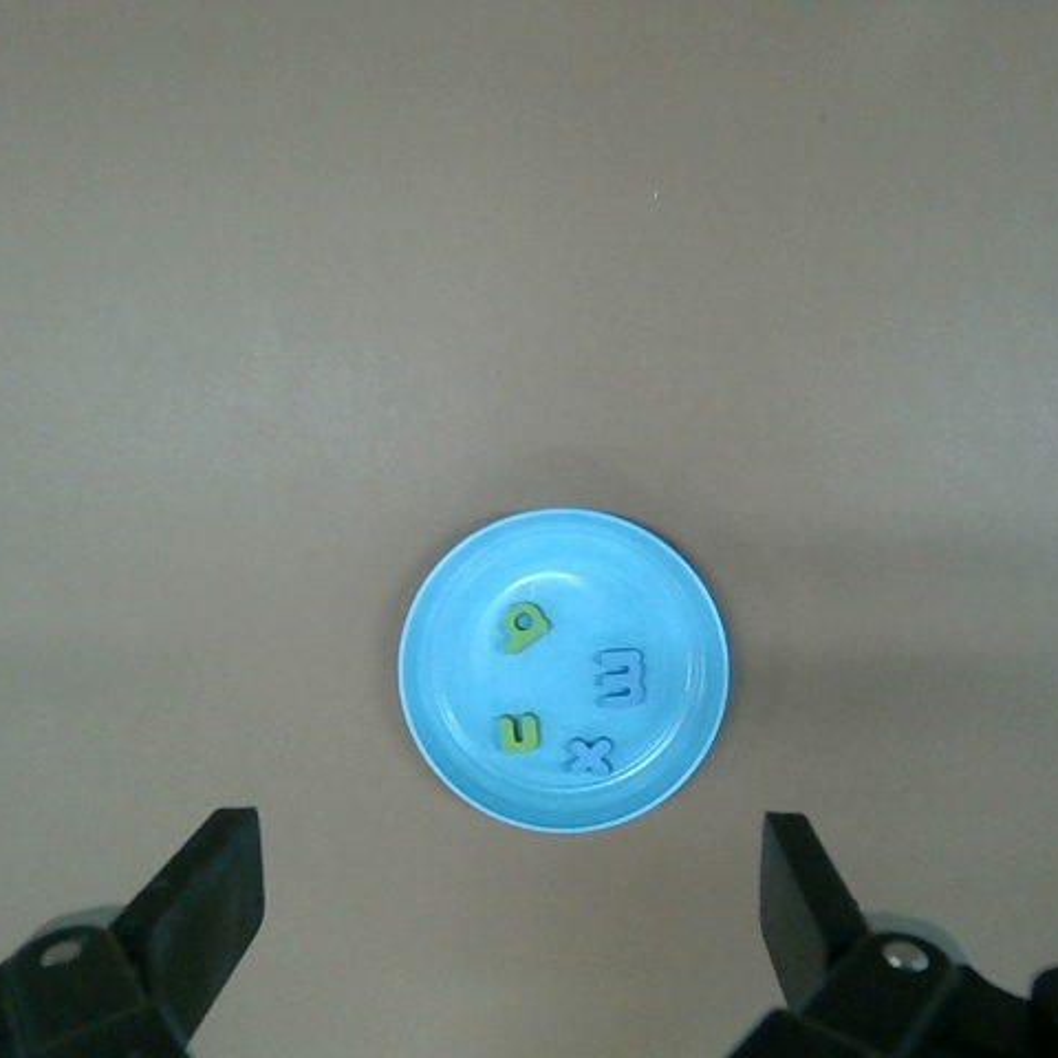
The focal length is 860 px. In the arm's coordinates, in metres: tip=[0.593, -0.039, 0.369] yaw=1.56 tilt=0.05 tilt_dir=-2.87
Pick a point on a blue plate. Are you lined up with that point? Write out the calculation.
Blue plate: at (565, 651)
Going straight down, the gripper lands at: (558, 614)
Gap right in the image ≈ 0.004 m
Gap up in the image ≈ -0.023 m
Image right, in the arm's axes = (cos(yaw), sin(yaw)) = (cos(1.56), sin(1.56)) = (0.011, 1.000)
Image up, in the arm's axes = (-sin(yaw), cos(yaw)) = (-1.000, 0.011)
Move = gap right × image right + gap up × image up = 0.004 × (0.011, 1.000) + (-0.023) × (-1.000, 0.011) = (0.023, 0.004) m
New position = tip + move = (0.593, -0.039) + (0.023, 0.004) = (0.616, -0.035) m
Distance to move = √(0.023² + 0.004²) = 0.023 m
Lined up (within 0.02 m)? 0.023 ≥ 0.02, so no
